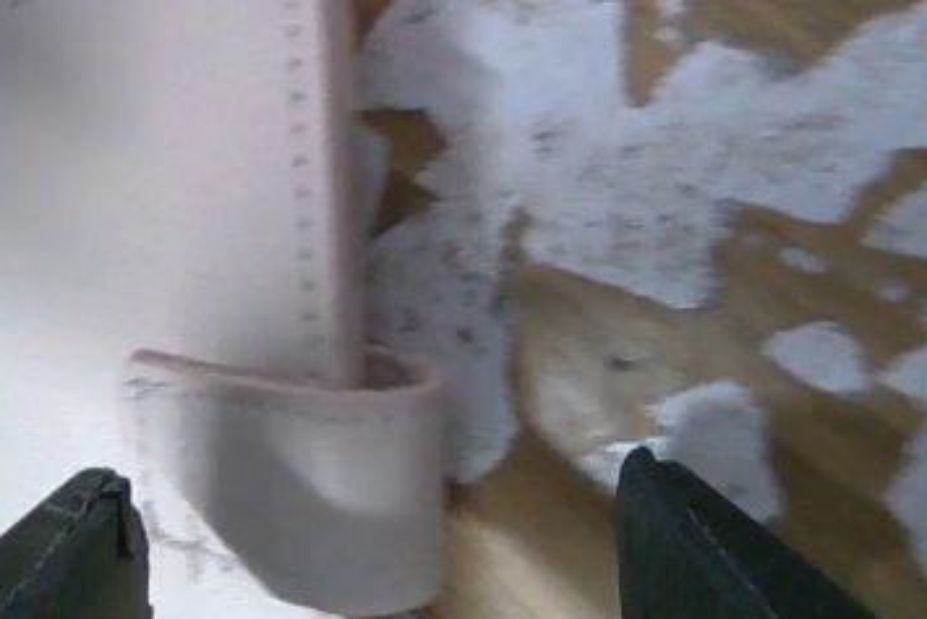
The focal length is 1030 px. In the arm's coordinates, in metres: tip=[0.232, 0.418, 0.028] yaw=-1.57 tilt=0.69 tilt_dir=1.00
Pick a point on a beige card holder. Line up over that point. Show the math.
Beige card holder: pixel (126, 181)
Where the gripper would land: (382, 522)
Gap right in the picture ≈ -0.029 m
Gap up in the picture ≈ 0.031 m
Picture right, in the arm's axes = (cos(yaw), sin(yaw)) = (cos(-1.57), sin(-1.57)) = (0.001, -1.000)
Picture up, in the arm's axes = (-sin(yaw), cos(yaw)) = (1.000, 0.001)
Move = gap right * picture right + gap up * picture up = -0.029 * (0.001, -1.000) + 0.031 * (1.000, 0.001) = (0.031, 0.029) m
New position = tip + move = (0.232, 0.418) + (0.031, 0.029) = (0.263, 0.447) m
Distance to move = sqrt(0.031^2 + 0.029^2) = 0.042 m
Lined up before the move (within 0.02 m)? 0.042 >= 0.02, so no
